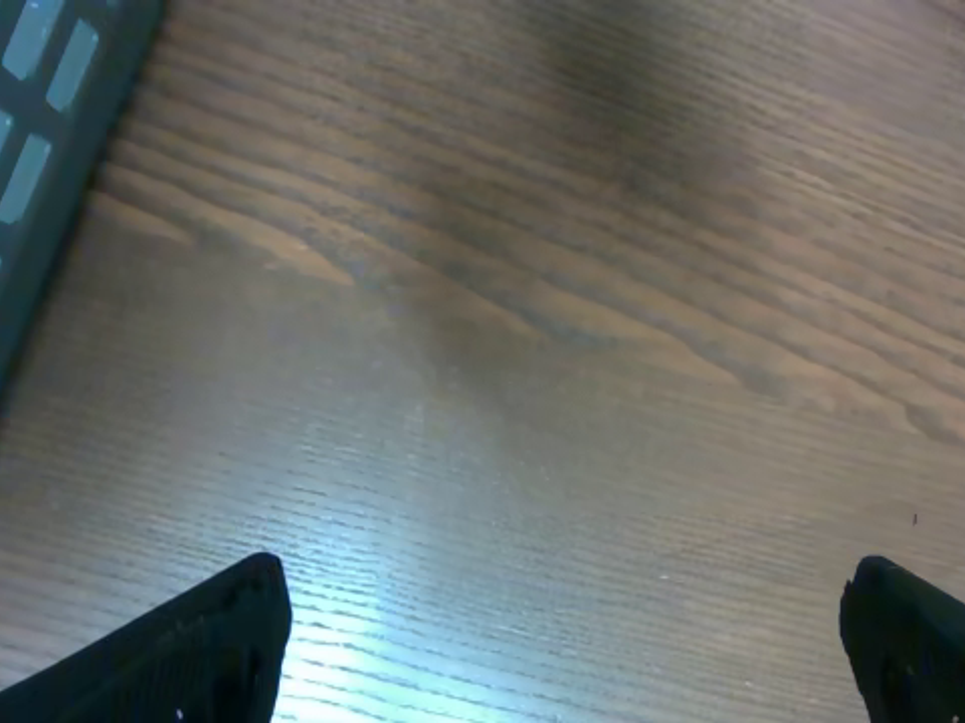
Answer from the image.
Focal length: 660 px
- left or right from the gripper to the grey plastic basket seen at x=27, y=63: left
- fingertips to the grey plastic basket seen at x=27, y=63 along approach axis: 11.4 centimeters
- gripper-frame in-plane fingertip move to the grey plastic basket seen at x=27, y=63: left 13.8 centimeters / up 6.8 centimeters
